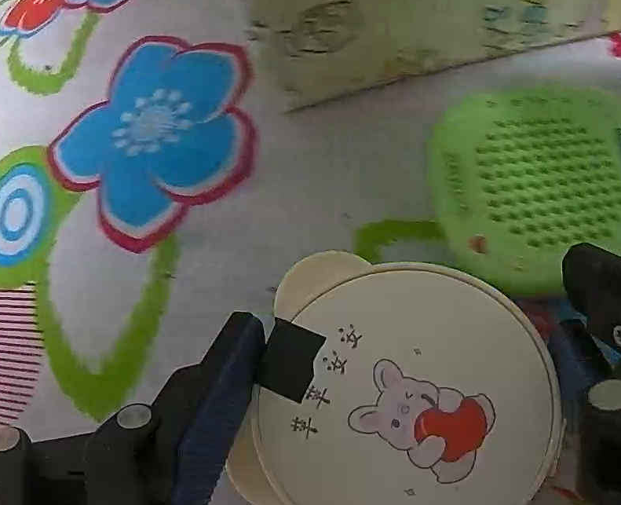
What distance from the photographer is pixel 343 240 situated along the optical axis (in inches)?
5.61

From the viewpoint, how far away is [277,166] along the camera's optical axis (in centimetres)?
15.5

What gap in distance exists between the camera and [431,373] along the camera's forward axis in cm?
10.8

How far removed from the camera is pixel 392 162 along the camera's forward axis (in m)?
0.151

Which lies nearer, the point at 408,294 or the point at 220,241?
the point at 408,294

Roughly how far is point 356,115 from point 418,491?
0.387ft

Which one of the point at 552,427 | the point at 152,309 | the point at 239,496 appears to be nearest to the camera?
the point at 552,427

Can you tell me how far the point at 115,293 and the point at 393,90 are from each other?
11.6cm

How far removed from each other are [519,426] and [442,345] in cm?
2.7

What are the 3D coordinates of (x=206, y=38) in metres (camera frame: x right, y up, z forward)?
(-0.046, 0.086, 0.183)

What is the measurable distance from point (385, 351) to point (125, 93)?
14.3cm

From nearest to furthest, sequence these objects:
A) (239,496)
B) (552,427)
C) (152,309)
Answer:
(552,427)
(239,496)
(152,309)

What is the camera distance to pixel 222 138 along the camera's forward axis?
162 mm

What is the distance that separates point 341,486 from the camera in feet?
0.336

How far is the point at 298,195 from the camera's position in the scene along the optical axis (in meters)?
0.150

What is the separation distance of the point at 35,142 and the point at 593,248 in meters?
0.202

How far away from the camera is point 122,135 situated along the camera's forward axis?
169mm

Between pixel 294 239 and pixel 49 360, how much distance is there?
0.301 ft

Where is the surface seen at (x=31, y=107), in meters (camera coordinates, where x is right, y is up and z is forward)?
(-0.128, 0.058, 0.183)

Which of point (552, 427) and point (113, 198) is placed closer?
point (552, 427)

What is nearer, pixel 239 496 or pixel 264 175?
pixel 239 496

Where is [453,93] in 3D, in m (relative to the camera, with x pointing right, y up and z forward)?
(0.049, 0.056, 0.157)

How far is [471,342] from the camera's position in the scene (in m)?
0.109
